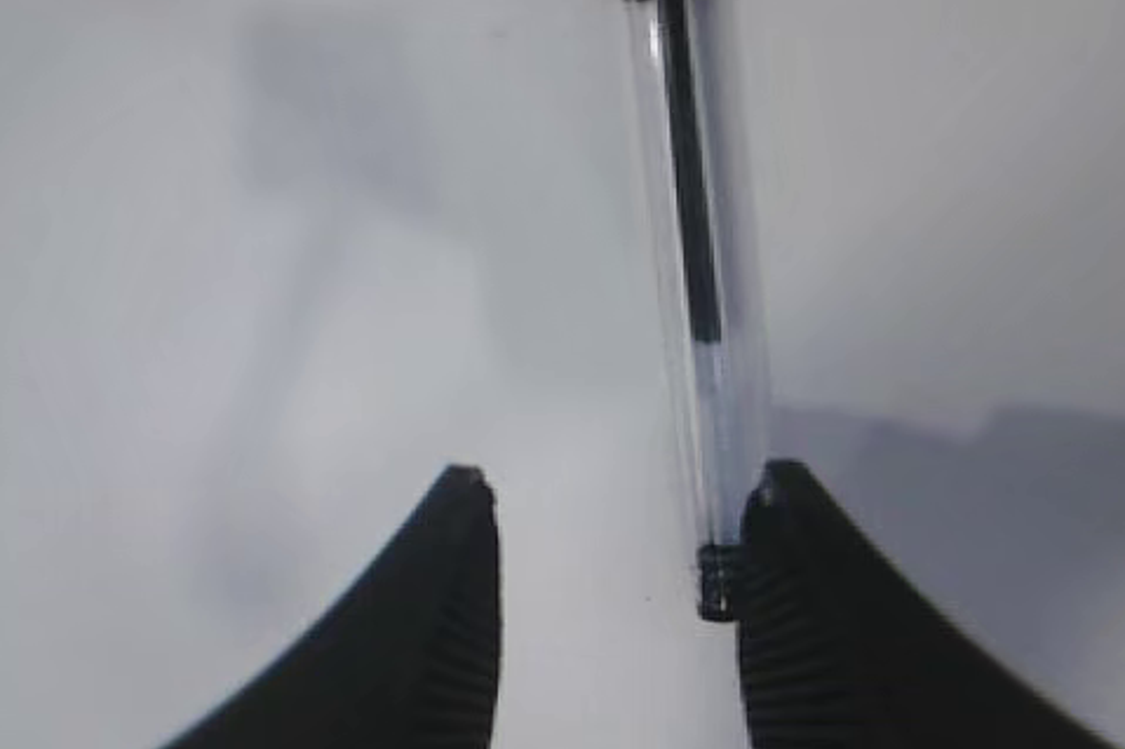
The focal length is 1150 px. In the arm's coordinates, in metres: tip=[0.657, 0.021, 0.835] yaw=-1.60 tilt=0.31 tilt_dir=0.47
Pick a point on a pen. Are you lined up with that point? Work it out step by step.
Pen: at (679, 184)
Spot straight below the gripper: (651, 397)
Gap right in the picture ≈ 0.004 m
Gap up in the picture ≈ 0.029 m
Picture right, in the arm's axes = (cos(yaw), sin(yaw)) = (cos(-1.60), sin(-1.60)) = (-0.029, -1.000)
Picture up, in the arm's axes = (-sin(yaw), cos(yaw)) = (1.000, -0.029)
Move = gap right × picture right + gap up × picture up = 0.004 × (-0.029, -1.000) + 0.029 × (1.000, -0.029) = (0.029, -0.005) m
Goal = tip + move = (0.657, 0.021) + (0.029, -0.005) = (0.686, 0.016) m
Length of the move = √(0.029² + (-0.005)²) = 0.029 m
Lined up (within 0.02 m)? 0.029 ≥ 0.02, so no
